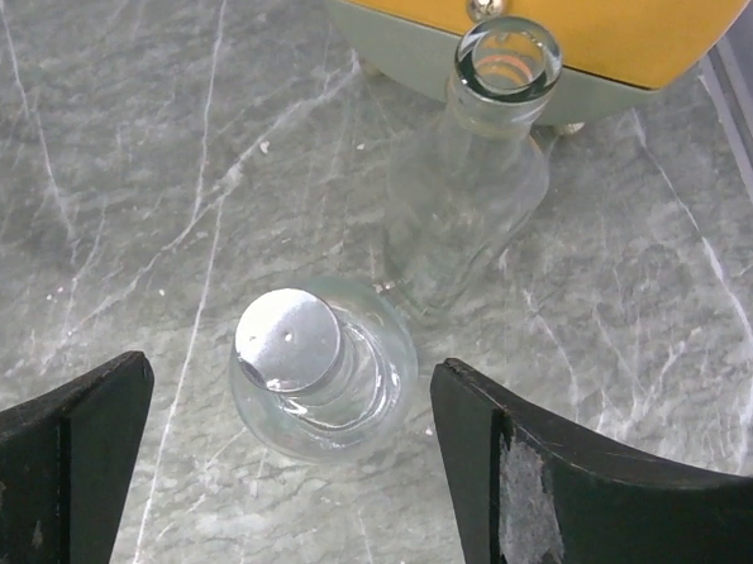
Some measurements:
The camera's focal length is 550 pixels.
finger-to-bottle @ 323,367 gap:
1.8cm
